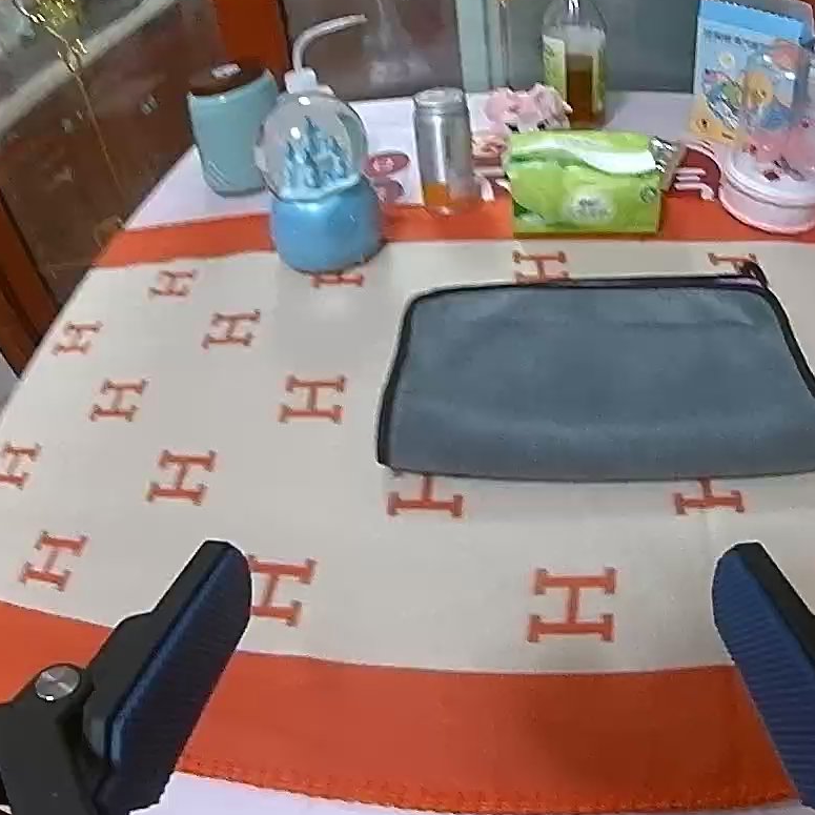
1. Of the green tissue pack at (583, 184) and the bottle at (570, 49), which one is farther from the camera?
The bottle.
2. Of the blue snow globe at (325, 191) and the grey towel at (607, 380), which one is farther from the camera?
The blue snow globe.
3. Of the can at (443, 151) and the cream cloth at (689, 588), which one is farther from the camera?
The can.
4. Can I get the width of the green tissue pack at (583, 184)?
0.139 metres.
